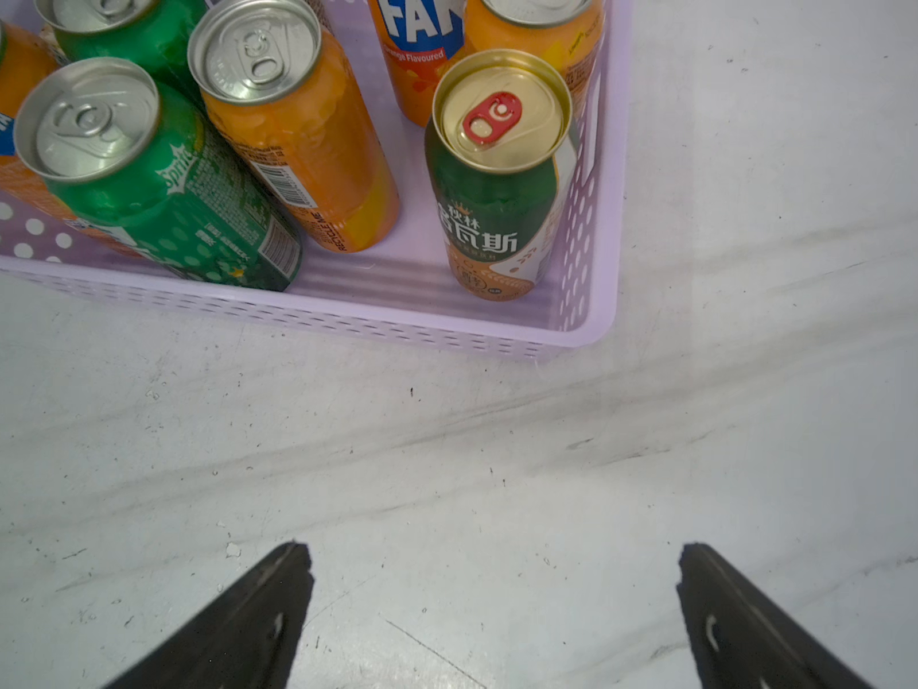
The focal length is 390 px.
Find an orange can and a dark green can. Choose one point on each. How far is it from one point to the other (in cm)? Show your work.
Orange can: at (270, 68), depth ~ 15.5 cm
Dark green can: at (125, 151), depth ~ 14.6 cm
Offset in the image plane ~ 6.1 cm
Depth offset = 15.5 - 14.6 = 0.9 cm
Straight-line distance = sqrt(offset in the image plane**2 + depth offset**2) = sqrt(6.1**2 + 0.9**2) = 6.2 cm
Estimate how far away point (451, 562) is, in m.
0.218
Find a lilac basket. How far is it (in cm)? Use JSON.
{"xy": [385, 293], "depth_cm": 25.4}
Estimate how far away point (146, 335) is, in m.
0.249
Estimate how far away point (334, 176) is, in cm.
19.0
